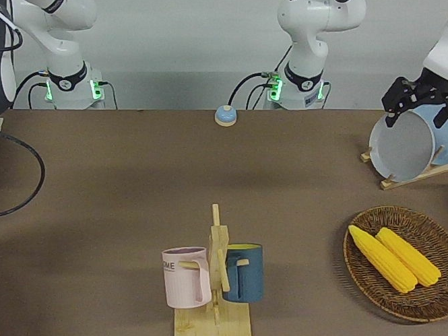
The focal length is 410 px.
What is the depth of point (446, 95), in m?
0.689
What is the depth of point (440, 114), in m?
0.756
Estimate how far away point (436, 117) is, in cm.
76.8
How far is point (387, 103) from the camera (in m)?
0.725
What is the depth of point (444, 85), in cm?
65.0
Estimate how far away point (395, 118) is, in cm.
74.2
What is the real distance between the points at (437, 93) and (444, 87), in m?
0.043
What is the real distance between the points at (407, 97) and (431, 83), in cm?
5.8
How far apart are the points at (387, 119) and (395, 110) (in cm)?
2.8
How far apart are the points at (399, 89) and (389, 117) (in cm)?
6.9
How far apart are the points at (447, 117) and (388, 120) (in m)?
0.104
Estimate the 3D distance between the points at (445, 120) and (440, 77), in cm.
13.7
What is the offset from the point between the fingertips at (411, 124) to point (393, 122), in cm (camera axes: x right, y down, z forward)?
-4.7, 0.0, -2.3
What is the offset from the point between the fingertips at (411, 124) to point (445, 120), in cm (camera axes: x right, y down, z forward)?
4.8, -0.4, -2.4
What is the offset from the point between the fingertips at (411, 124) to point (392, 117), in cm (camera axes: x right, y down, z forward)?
-4.9, -0.8, -2.6
